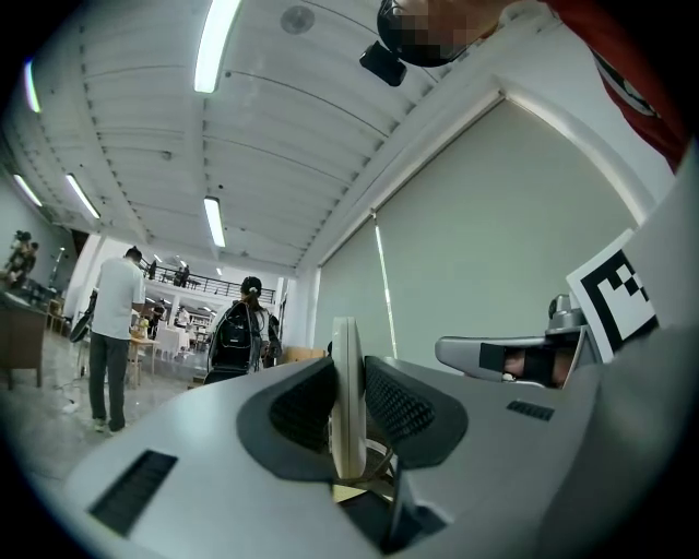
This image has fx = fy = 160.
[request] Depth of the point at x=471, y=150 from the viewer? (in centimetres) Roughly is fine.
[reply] roughly 114 centimetres
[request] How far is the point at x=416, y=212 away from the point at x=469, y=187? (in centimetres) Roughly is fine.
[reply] roughly 61 centimetres
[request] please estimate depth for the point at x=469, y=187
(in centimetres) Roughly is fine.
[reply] roughly 119 centimetres
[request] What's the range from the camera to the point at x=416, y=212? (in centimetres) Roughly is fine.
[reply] roughly 169 centimetres
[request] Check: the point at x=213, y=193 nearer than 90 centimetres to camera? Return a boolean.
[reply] false
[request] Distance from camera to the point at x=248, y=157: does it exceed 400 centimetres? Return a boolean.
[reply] false
